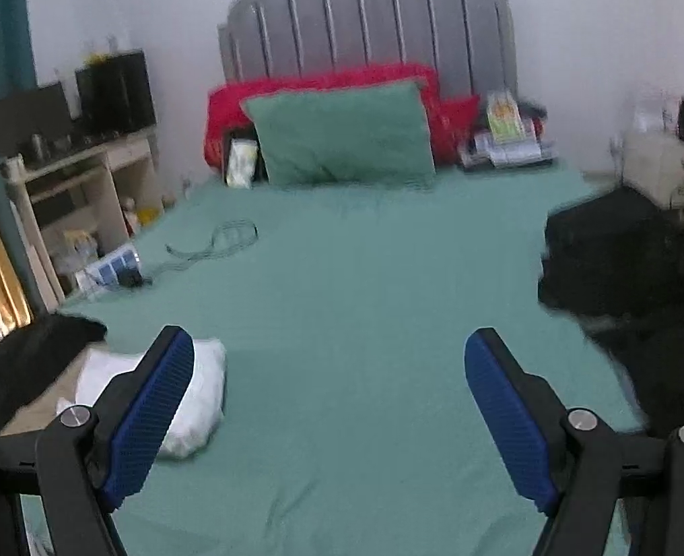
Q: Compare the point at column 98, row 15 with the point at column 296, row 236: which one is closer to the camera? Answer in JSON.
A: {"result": "point at column 296, row 236"}
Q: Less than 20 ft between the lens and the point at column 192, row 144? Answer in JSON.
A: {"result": true}
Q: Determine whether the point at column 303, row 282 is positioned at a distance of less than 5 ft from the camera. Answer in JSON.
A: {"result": true}
